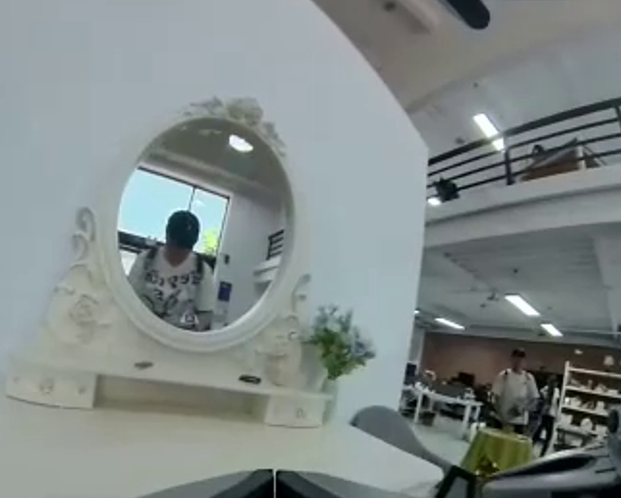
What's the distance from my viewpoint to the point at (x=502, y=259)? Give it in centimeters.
approx. 329 centimeters
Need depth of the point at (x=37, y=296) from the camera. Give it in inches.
approx. 18 inches
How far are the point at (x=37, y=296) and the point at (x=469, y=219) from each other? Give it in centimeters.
approx. 321 centimeters
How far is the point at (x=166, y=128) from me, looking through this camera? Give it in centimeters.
approx. 66 centimeters
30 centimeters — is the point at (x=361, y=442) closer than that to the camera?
no
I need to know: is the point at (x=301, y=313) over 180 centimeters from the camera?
no
